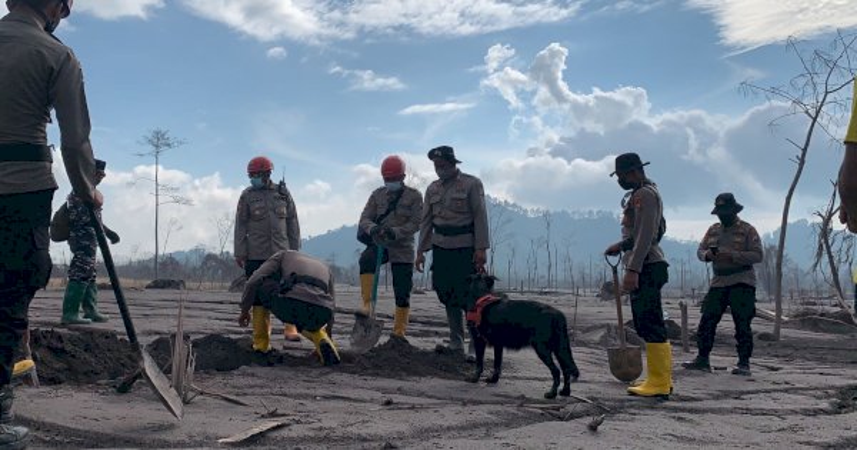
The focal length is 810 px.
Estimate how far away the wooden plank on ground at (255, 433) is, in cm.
395.7
